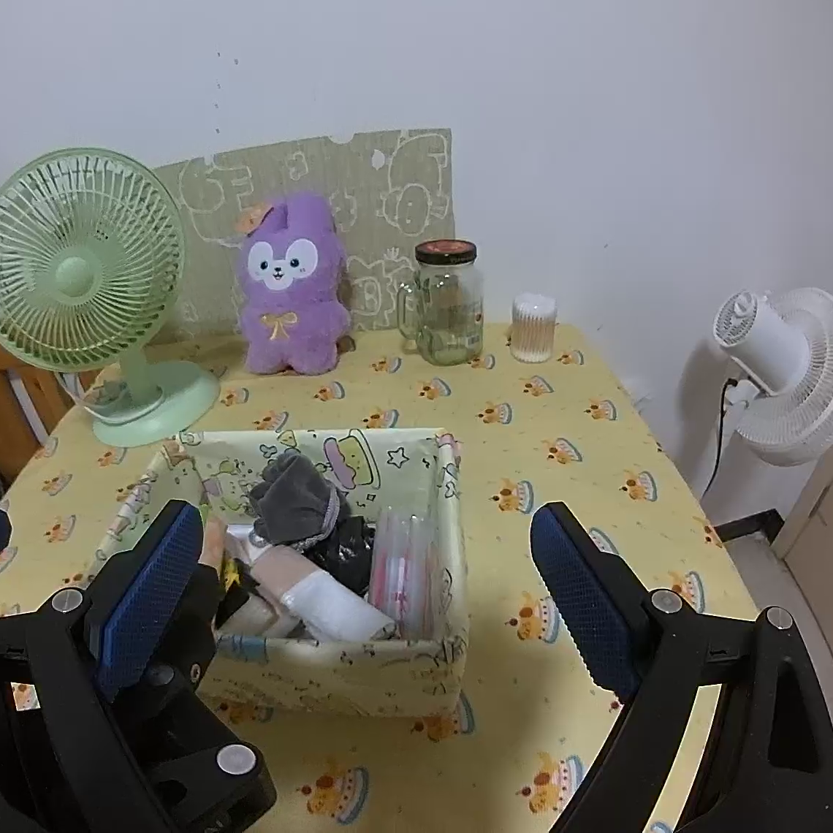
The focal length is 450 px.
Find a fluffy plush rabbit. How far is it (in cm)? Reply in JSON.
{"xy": [294, 320], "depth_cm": 52.7}
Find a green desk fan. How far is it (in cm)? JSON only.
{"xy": [78, 250], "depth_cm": 31.8}
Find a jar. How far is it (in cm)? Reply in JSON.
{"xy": [440, 307], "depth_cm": 51.0}
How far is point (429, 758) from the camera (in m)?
0.181
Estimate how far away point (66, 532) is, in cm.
34.6
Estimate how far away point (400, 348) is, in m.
0.597
